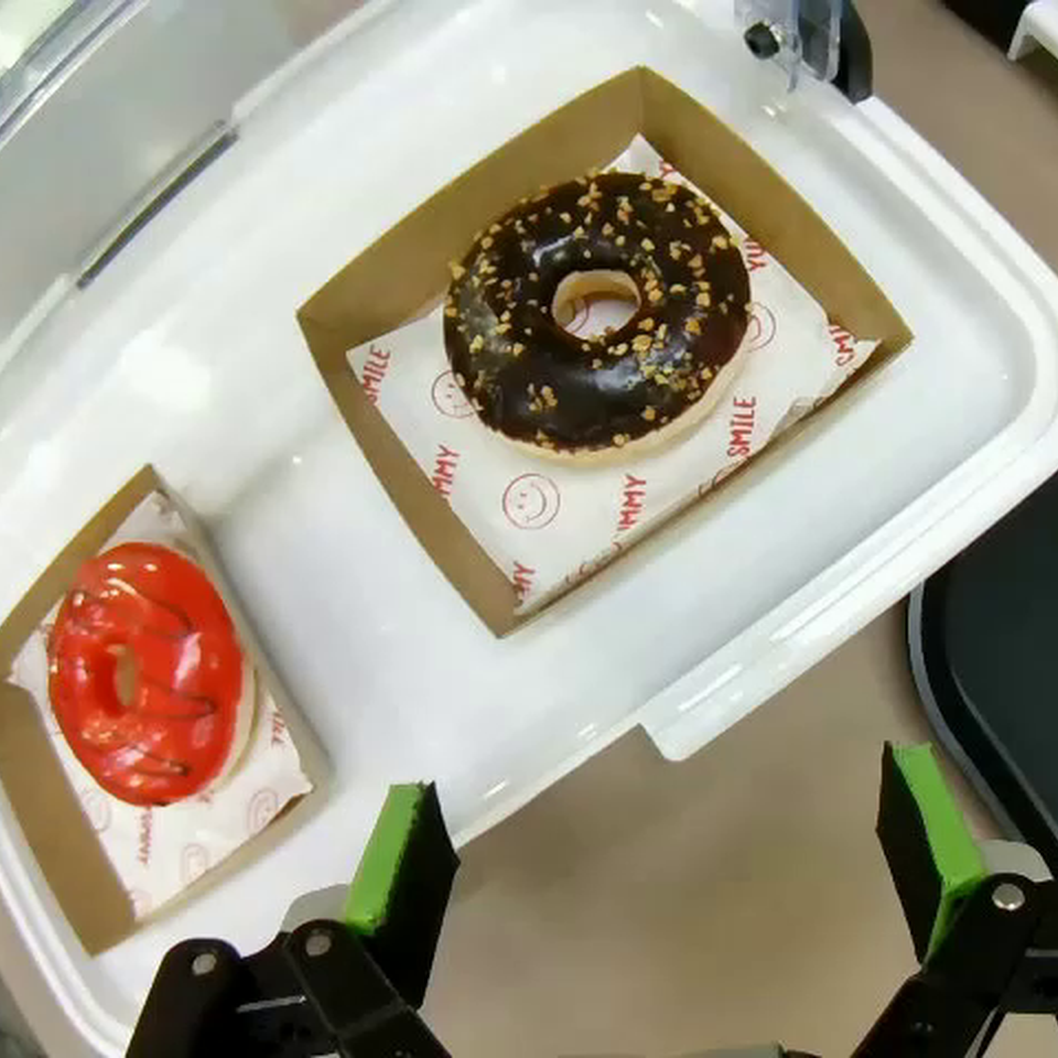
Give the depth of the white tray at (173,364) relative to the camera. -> Approximately 0.287 m
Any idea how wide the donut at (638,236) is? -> Approximately 0.089 m
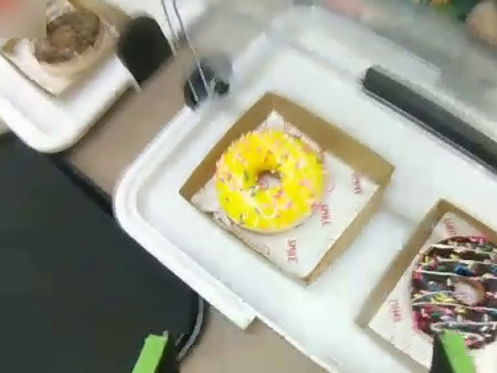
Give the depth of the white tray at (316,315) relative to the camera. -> Approximately 0.390 m
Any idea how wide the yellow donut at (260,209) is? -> Approximately 0.091 m
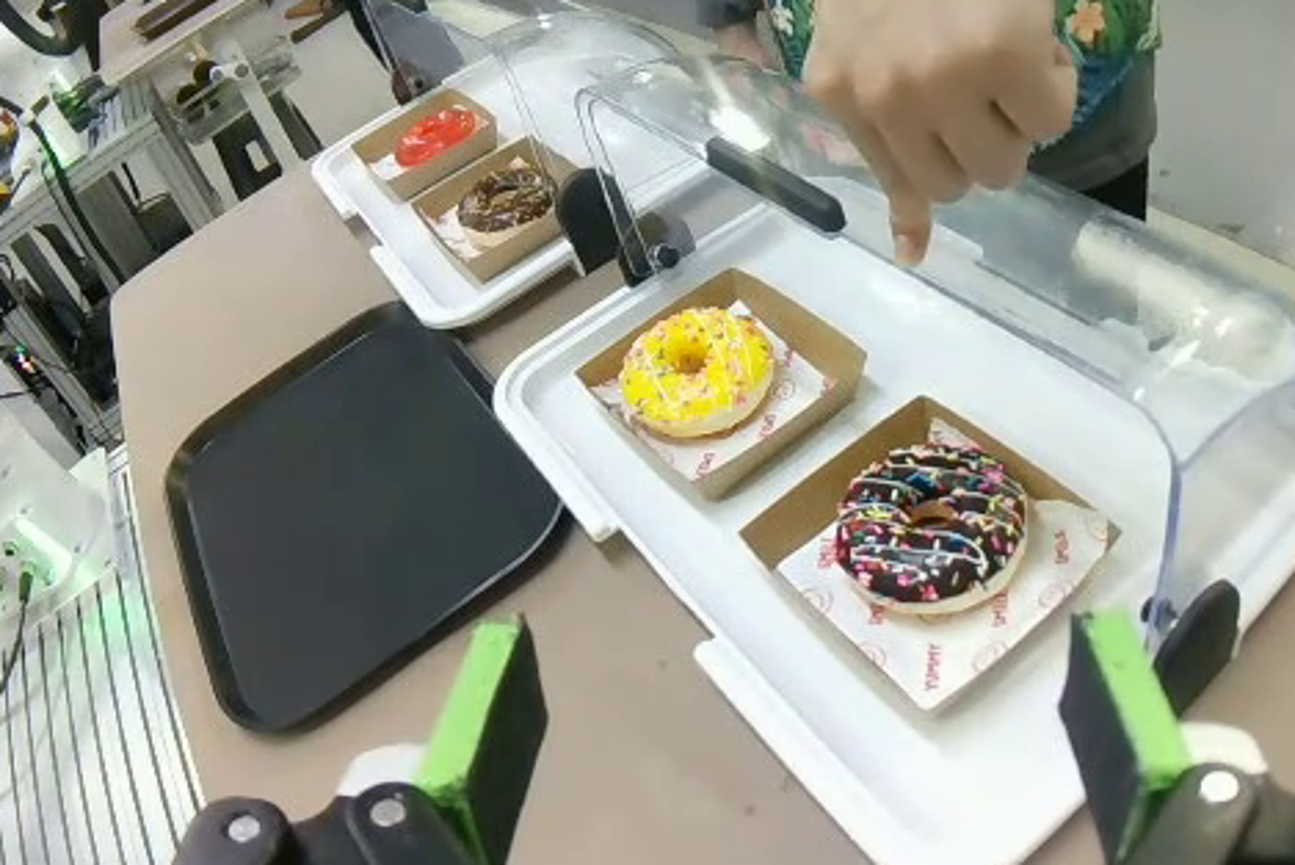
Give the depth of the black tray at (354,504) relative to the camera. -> Approximately 0.639 m
